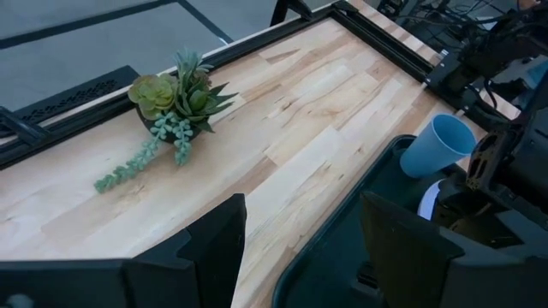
Question: Which side of the cup at x=446, y=150, right or left from the camera's view, can a gripper come in from sideways with no risk of bumping the small potted plant at x=177, y=101?
Answer: right

Question: If x runs from the photo's left edge rightward, is the cup at x=446, y=150's x minus the small potted plant at x=177, y=101's x positive?
Answer: yes

Question: If the robot collected items in top-down order as shown in the photo, which of the small potted plant at x=177, y=101 or the cup at x=446, y=150 would be collected earlier?
Answer: the small potted plant

